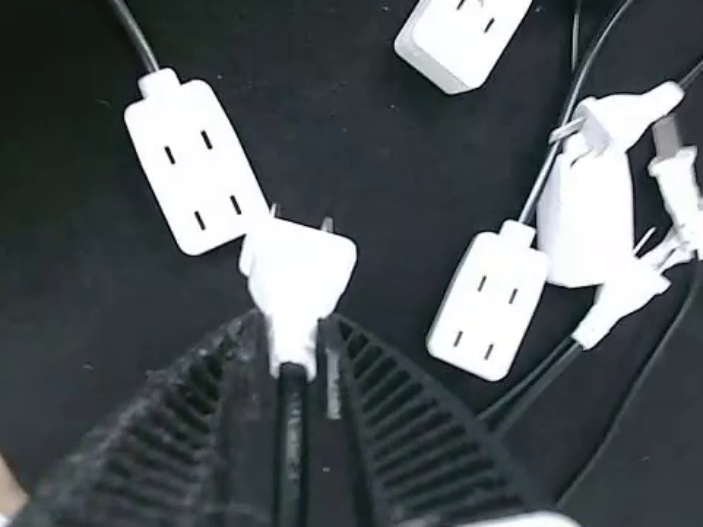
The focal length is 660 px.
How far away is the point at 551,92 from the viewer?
0.25 m

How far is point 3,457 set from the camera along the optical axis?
0.22m

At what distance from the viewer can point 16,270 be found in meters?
0.21

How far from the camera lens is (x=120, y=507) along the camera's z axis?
0.270 feet

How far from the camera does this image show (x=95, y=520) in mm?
80

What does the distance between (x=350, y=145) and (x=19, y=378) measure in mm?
135

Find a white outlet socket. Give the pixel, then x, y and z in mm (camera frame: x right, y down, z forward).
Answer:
(195, 178), at (-48, -26, 201)

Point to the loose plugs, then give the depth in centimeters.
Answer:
(626, 292), 26.3 centimeters

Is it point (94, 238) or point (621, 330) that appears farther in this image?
point (621, 330)

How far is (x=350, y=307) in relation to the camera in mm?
246

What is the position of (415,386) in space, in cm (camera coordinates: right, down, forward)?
(1.0, 2.0, 10.7)

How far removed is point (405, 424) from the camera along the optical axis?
99mm

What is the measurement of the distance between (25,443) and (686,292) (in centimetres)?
26.5

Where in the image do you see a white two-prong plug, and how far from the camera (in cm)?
(297, 269), 13.7 cm

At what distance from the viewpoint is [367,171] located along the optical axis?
0.772 feet

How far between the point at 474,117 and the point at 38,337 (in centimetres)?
16.8

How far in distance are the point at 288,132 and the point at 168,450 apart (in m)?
0.15

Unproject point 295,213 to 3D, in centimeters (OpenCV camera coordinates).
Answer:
(-2.0, -1.7, 23.2)

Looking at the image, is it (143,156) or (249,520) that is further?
(249,520)

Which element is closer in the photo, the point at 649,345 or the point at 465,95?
the point at 465,95
